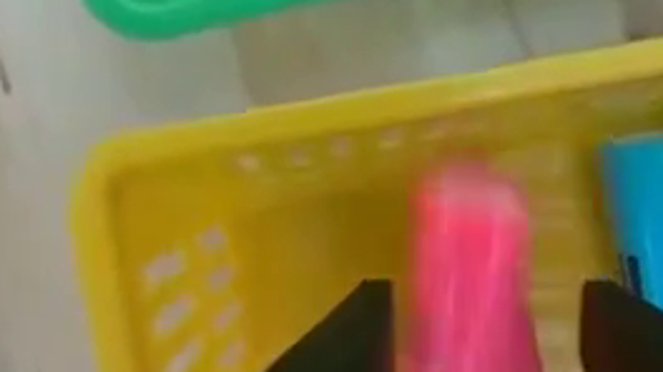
Relative to the camera, the blue marker near (659, 224) is deeper than the pink marker near (468, 368) by 4cm.
In this image, the depth of the spot at (79, 96) is roughly 16cm.
A string stretched from the pink marker near (468, 368) to the spot at (332, 217) would measure 6cm.
Between the spot at (337, 338) and the spot at (393, 46), the one that comes first in depth is the spot at (337, 338).
The blue marker near (659, 224) and the spot at (79, 96) sit about 11cm from each other.
distance from the spot at (337, 338) to the spot at (355, 31) is roughly 9cm
Seen from the camera, the spot at (332, 217) lies at a depth of 16cm.
Looking through the camera, the spot at (533, 217) is about 16cm away.
